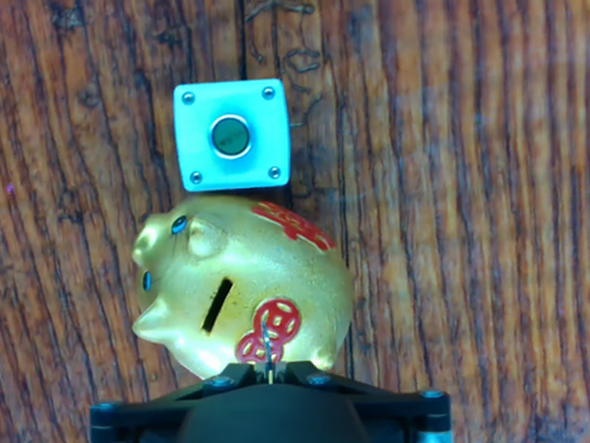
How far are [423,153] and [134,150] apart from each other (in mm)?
231

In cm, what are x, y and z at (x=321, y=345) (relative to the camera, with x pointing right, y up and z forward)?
(1.7, -7.9, 35.4)

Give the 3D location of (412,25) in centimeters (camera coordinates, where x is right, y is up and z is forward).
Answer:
(9.0, 15.1, 43.5)

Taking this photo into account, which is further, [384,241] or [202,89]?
[384,241]

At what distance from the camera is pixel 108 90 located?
0.43 metres

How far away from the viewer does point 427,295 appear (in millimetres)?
467

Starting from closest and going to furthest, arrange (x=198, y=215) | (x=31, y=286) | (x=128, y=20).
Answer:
(x=198, y=215) → (x=128, y=20) → (x=31, y=286)

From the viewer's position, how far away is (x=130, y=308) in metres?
0.46

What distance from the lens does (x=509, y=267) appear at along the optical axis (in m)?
0.47

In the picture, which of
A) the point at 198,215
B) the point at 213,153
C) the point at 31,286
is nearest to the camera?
the point at 198,215

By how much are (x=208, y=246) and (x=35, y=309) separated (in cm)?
21.2

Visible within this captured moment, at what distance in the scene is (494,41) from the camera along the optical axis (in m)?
0.44

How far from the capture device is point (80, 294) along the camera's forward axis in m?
0.46

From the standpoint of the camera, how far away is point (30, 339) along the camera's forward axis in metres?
0.46

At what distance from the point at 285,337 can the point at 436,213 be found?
18.5 cm

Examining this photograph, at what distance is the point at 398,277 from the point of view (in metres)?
0.46

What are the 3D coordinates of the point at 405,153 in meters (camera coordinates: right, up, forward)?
(0.088, 0.055, 0.449)

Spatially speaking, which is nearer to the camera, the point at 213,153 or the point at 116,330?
the point at 213,153

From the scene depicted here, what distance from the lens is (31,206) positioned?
44.6 cm

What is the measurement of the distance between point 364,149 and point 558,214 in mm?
168

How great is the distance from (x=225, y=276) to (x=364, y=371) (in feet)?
0.64

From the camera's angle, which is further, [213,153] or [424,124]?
[424,124]

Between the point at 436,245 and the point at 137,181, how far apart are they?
25.0 centimetres
